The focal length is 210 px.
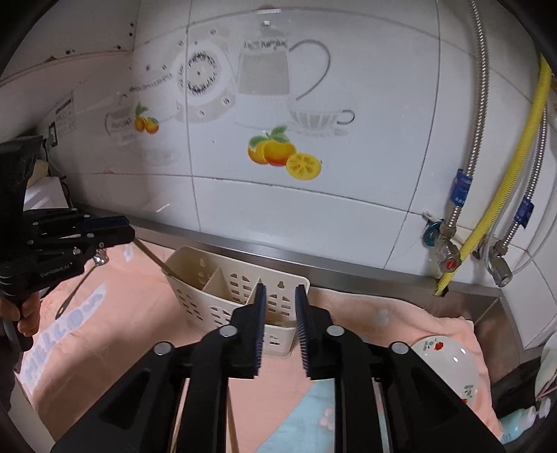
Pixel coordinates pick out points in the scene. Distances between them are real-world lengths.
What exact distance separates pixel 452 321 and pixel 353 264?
0.801ft

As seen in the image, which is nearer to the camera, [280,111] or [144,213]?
[280,111]

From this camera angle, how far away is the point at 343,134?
0.23 metres

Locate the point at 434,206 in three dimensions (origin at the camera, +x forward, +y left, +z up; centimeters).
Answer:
(23.9, -21.9, 4.3)

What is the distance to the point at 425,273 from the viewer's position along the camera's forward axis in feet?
0.99

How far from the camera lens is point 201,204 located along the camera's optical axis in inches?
13.55

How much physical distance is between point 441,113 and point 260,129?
0.769 ft

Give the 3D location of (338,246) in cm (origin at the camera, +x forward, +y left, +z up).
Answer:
(32.2, -9.4, -1.5)

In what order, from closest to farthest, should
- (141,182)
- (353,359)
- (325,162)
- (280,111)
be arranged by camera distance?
(353,359) → (280,111) → (325,162) → (141,182)

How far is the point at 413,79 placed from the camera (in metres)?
0.16

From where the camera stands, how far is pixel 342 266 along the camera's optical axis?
1.075 feet

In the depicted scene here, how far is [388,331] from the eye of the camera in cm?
33.1

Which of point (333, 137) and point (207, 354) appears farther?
point (333, 137)

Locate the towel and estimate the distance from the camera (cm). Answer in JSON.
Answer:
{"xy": [104, 335], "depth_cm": 28.5}

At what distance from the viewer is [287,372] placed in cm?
28.9

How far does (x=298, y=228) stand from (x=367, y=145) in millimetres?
156

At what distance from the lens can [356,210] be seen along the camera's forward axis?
280 millimetres

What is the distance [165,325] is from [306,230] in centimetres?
30.4
